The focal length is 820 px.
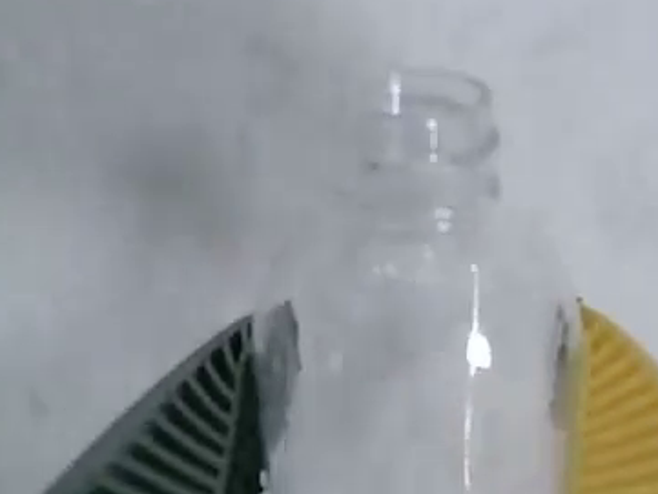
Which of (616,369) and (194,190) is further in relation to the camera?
(194,190)

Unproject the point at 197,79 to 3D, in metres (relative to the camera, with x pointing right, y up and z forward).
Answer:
(-0.025, 0.032, 0.157)

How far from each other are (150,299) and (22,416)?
0.113 feet

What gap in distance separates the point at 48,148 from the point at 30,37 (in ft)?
0.069

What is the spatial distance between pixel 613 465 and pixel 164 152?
0.101 metres

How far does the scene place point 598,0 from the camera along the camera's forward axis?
0.150 metres

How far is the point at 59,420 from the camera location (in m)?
0.168

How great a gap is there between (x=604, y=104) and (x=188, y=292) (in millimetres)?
88

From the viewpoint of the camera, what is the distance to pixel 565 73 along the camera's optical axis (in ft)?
0.501

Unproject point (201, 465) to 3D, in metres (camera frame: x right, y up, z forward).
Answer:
(-0.015, -0.026, 0.100)

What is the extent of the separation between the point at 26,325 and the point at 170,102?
0.052 m

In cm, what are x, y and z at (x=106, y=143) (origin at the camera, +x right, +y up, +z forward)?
(-4.2, 2.0, 16.0)

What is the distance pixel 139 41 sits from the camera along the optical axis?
15.7 cm

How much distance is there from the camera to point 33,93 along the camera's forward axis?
0.160m

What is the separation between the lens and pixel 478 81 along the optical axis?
0.505 ft

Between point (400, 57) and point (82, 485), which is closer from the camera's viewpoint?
point (82, 485)

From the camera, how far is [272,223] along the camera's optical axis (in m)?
0.160

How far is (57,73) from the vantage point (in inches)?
6.25

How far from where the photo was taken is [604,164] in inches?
6.08

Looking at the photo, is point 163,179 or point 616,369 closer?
point 616,369

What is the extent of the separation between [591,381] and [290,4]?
8.8 centimetres
